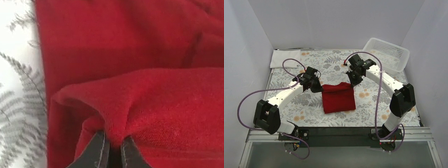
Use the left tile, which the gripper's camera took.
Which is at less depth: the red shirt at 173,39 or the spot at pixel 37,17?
The spot at pixel 37,17
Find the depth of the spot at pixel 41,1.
Around 20.1 centimetres
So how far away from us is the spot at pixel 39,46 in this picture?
Around 21.4 centimetres
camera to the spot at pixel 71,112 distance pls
Around 22.7 centimetres
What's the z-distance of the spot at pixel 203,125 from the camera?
Around 15.5 centimetres
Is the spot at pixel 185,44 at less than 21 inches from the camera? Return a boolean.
True
